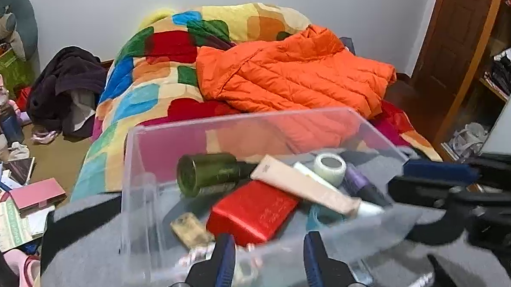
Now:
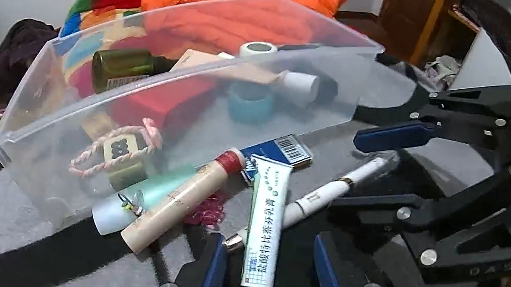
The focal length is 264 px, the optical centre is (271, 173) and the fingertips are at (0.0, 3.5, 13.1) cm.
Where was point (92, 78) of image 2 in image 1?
[177, 175]
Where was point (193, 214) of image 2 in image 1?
out of view
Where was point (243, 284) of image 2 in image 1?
out of view
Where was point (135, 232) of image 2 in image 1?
out of view
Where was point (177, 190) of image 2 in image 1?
out of view
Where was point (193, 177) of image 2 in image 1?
out of view
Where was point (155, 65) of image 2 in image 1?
[239, 171]
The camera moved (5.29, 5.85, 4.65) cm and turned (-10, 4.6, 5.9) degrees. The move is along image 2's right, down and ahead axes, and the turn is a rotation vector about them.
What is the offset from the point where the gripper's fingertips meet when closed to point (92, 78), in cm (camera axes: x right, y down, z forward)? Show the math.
In image 1: (177, 175)
Lens distortion: too large to triangulate
Estimated depth ~ 19.1 cm
Right of the camera ~ -16.6 cm
Down from the camera ~ -8.8 cm
From the fingertips = (right, down, depth) - fingertips = (-16.6, -8.8, 19.1) - (0.0, 3.5, 13.1) = (-16.6, -12.3, 6.0) cm
Between the fingers? no
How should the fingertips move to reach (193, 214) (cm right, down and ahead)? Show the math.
In image 1: out of view, so can't triangulate
Estimated depth ~ 14.3 cm
Right of the camera ~ -4.4 cm
Down from the camera ~ 2.3 cm
From the fingertips = (right, down, depth) - fingertips = (-4.4, 2.3, 14.3) - (0.0, 3.5, 13.1) = (-4.4, -1.2, 1.2) cm
Between the fingers? no
